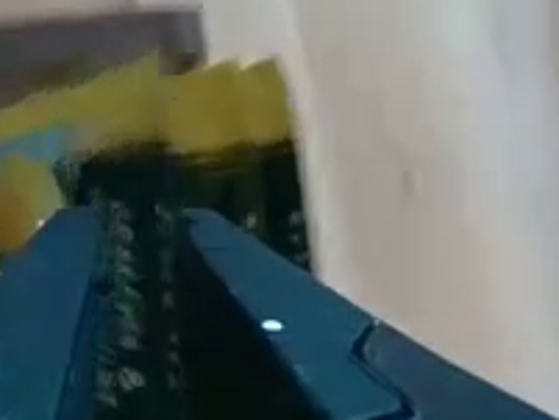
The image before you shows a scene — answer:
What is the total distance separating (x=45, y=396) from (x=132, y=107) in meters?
0.072

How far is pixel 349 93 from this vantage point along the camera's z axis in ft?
0.704

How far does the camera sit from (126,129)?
129mm

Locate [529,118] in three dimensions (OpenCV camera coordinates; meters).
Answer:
(0.057, -0.022, 0.230)

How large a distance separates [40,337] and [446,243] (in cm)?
15.9

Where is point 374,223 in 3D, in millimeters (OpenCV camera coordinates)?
(20, 3, 214)

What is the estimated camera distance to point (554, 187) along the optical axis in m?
0.230

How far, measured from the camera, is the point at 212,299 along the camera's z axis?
9.2 centimetres

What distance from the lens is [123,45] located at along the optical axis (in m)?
0.132

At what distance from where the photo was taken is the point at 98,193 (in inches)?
5.09

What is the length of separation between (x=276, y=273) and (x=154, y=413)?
40 millimetres

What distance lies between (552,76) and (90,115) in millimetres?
137

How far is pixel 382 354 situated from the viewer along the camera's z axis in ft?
0.248

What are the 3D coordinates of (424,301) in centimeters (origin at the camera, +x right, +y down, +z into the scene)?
(3.0, 2.0, 21.7)

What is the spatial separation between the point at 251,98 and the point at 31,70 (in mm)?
32

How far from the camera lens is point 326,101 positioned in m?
0.212

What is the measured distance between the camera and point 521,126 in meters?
0.229
